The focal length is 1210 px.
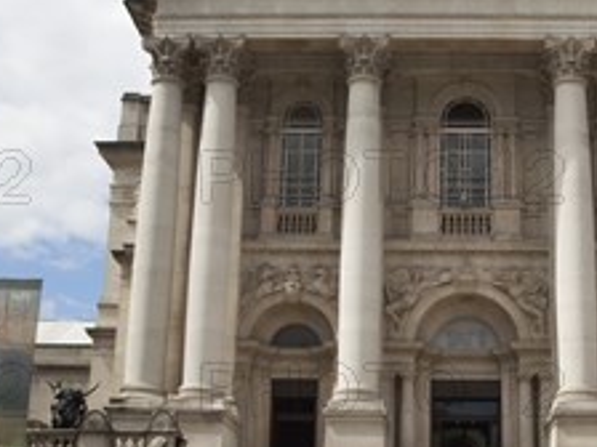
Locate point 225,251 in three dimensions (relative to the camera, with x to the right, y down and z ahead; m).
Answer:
(-1.89, 0.74, 32.63)

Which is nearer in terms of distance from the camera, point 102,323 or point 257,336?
point 257,336

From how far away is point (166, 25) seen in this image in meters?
34.1

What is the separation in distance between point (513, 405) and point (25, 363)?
12669mm

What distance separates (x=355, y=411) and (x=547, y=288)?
22.7ft

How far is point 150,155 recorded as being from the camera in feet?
110

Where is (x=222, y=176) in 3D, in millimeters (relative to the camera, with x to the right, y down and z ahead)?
(-1964, -1234, 32704)

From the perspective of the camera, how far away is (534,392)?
32.2 metres

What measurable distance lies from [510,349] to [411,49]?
873 centimetres

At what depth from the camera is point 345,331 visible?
101 feet

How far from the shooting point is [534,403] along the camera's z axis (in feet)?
105

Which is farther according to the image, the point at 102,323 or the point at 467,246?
the point at 102,323

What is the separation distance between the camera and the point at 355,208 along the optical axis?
31.6m

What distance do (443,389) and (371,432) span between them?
4.28 m

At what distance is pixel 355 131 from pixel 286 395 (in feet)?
24.6

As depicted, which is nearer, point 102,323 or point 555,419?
point 555,419

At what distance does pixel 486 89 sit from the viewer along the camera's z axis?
115 feet

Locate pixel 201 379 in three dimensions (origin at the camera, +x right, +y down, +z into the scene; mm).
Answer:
(-2390, 3898, 30896)

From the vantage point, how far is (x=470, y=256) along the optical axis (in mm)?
33341

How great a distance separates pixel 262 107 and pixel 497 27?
7.37 meters

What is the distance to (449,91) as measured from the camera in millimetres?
35110
